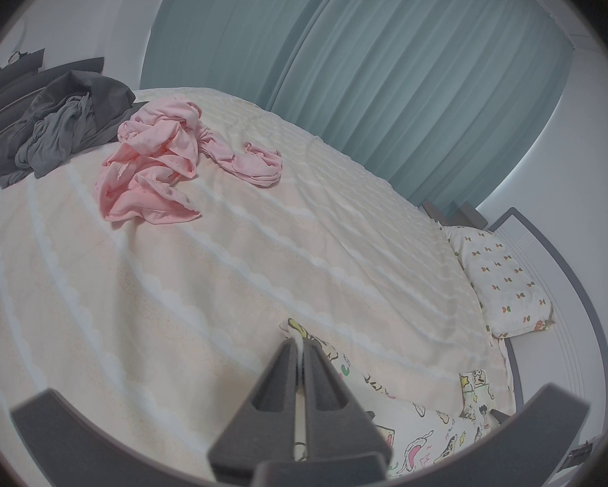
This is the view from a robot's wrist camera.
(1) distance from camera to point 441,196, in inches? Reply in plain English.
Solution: The depth of point 441,196 is 46.8 in.
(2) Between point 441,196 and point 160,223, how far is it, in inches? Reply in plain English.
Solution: A straight line from point 160,223 to point 441,196 would be 64.8 in long.
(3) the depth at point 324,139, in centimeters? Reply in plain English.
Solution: Relative to the camera, point 324,139 sits at a depth of 112.0 cm.
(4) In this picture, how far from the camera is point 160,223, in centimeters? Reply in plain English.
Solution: From the viewpoint of this photo, point 160,223 is 17.4 cm away.
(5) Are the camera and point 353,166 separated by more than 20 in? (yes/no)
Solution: Yes.
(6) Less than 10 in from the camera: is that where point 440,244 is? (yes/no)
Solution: No.
